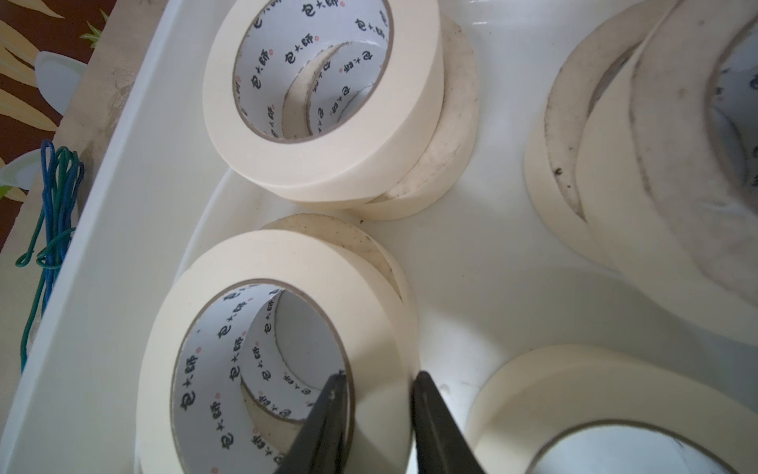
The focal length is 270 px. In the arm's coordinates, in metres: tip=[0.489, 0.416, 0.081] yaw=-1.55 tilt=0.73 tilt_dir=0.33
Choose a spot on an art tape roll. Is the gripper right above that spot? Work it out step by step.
Art tape roll: pixel (561, 389)
Where the gripper would land: (378, 388)
Gap right in the picture: about 0.067 m
Gap up in the picture: about -0.003 m
Picture right, in the arm's axes = (cos(yaw), sin(yaw)) = (cos(-1.55), sin(-1.55)) = (0.021, -1.000)
Picture up, in the arm's axes = (-sin(yaw), cos(yaw)) = (1.000, 0.021)
Move = gap right * picture right + gap up * picture up = 0.067 * (0.021, -1.000) + (-0.003) * (1.000, 0.021) = (-0.002, -0.067) m
Goal = tip + move = (0.489, 0.416) + (-0.002, -0.067) = (0.487, 0.349) m
Distance to move = sqrt((-0.002)^2 + (-0.067)^2) = 0.067 m
Lined up (within 0.02 m)? 0.067 >= 0.02, so no
